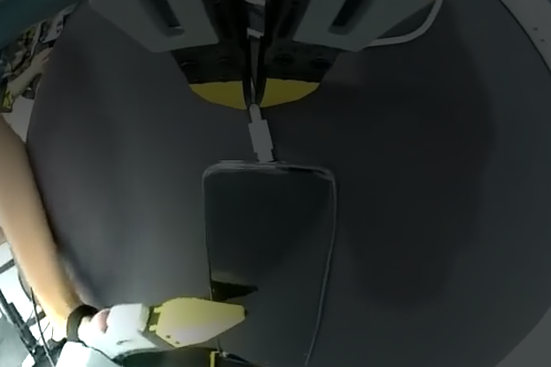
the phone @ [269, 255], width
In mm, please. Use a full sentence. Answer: The phone @ [269, 255] measures 80 millimeters across.
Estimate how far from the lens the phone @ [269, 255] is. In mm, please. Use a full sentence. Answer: Along the camera's viewing axis, the phone @ [269, 255] is 144 millimeters out.
